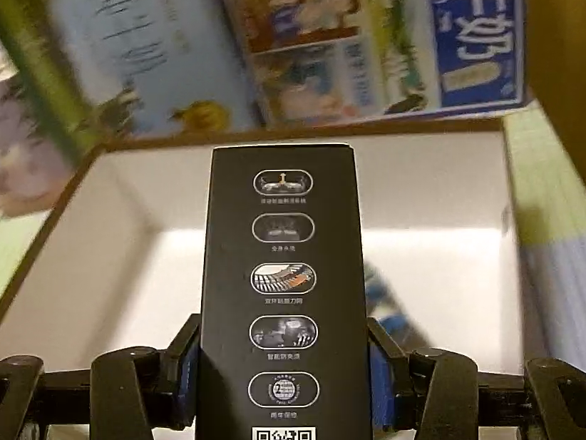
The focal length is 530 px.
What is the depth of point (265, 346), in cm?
11.5
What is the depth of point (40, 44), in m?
0.435
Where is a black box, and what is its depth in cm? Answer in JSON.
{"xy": [285, 378], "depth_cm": 11.1}
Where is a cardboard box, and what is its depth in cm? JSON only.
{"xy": [376, 4], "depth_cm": 45.4}
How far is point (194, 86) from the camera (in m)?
0.482
